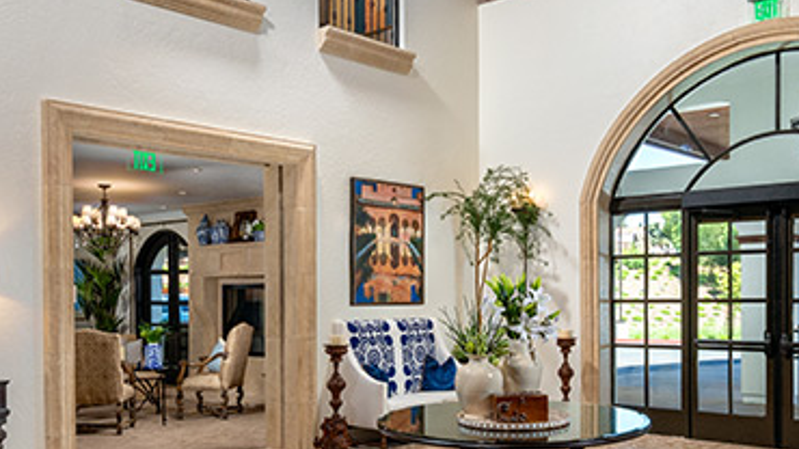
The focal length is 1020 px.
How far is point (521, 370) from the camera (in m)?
5.348
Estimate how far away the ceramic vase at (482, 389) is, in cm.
541.0
